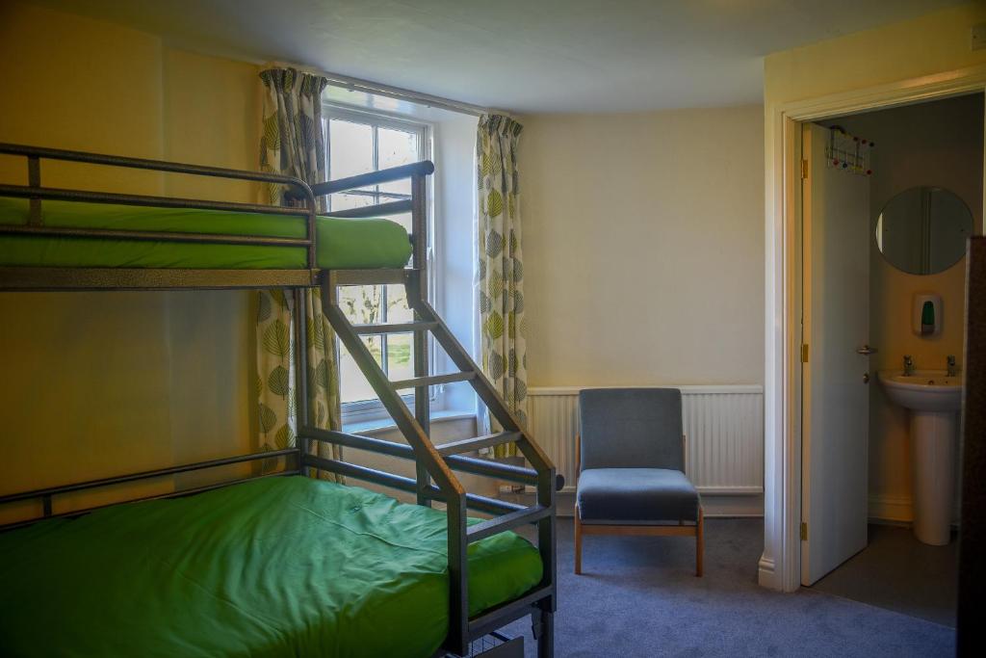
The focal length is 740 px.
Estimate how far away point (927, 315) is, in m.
4.172
